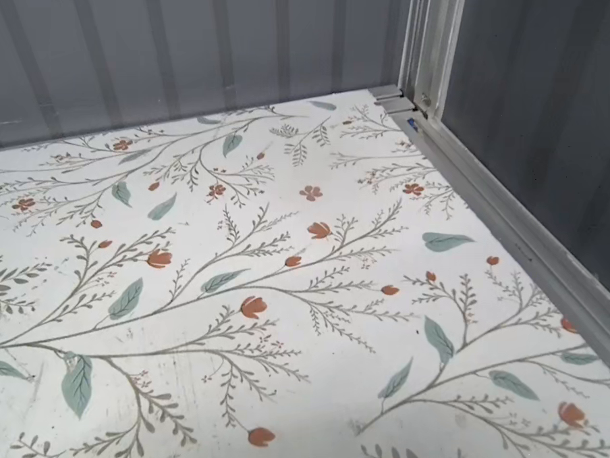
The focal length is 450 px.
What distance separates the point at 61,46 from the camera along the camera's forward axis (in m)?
0.398

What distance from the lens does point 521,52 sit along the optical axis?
1.222 ft

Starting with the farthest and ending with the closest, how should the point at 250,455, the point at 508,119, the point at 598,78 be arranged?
the point at 508,119 > the point at 598,78 > the point at 250,455

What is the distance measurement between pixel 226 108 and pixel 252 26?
78mm

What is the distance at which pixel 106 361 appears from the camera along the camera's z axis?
23.2 cm

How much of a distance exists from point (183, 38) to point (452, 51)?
25.5 cm

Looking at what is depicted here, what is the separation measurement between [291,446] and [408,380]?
66 millimetres

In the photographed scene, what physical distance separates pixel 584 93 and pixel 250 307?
0.855 feet

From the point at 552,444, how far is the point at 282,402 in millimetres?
123

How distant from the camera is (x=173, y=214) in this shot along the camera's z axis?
0.322 meters

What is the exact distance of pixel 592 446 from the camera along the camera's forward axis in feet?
0.649

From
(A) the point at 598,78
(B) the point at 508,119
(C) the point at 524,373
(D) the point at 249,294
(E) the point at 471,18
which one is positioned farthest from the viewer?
(E) the point at 471,18

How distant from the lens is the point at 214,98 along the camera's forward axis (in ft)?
1.529

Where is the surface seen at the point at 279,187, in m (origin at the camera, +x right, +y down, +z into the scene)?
(-0.020, -0.028, 0.344)

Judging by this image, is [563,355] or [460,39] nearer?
[563,355]

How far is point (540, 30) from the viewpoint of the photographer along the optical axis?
351 millimetres

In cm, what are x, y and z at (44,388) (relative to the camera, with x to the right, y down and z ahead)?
(-13.2, 7.6, 21.9)

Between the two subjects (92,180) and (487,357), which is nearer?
(487,357)

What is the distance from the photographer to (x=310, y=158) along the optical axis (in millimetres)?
372

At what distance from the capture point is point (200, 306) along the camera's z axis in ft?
0.849

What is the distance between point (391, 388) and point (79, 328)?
0.173 metres

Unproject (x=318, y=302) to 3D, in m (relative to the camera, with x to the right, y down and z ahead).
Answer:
(0.007, 0.041, 0.261)

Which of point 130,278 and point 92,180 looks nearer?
point 130,278
